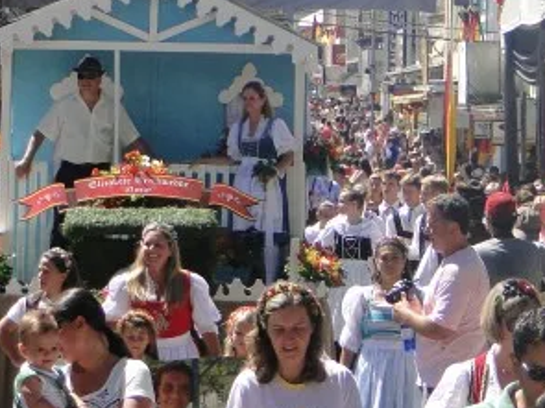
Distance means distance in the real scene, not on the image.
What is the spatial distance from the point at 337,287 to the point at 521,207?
4.04 m

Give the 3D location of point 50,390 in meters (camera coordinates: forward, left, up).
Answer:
(8.35, 0.82, -0.69)

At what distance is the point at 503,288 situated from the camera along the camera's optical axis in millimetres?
7945

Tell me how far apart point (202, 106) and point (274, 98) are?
95cm

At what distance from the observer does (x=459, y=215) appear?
10898 mm

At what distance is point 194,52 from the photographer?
1872 cm

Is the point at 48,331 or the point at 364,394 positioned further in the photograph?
the point at 364,394

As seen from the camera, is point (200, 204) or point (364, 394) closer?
point (364, 394)

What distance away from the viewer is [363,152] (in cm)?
5549

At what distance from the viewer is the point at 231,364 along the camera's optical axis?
11.6m

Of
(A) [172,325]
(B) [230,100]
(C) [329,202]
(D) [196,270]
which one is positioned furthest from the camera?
(C) [329,202]

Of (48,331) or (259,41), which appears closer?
(48,331)

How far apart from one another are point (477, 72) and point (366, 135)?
1025 inches

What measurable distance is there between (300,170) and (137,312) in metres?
7.54

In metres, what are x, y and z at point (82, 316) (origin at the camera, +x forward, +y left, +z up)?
(8.55, 0.72, -0.43)

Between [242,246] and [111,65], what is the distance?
2446mm

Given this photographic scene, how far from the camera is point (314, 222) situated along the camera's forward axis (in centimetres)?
2283

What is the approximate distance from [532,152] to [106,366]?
2963cm

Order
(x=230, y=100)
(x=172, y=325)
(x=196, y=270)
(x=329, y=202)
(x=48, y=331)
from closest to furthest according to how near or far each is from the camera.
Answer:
(x=48, y=331)
(x=172, y=325)
(x=196, y=270)
(x=230, y=100)
(x=329, y=202)

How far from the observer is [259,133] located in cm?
1811

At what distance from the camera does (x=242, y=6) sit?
59.3 feet

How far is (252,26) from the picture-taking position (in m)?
18.2

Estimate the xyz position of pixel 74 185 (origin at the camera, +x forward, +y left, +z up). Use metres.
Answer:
(16.76, 1.47, 0.14)
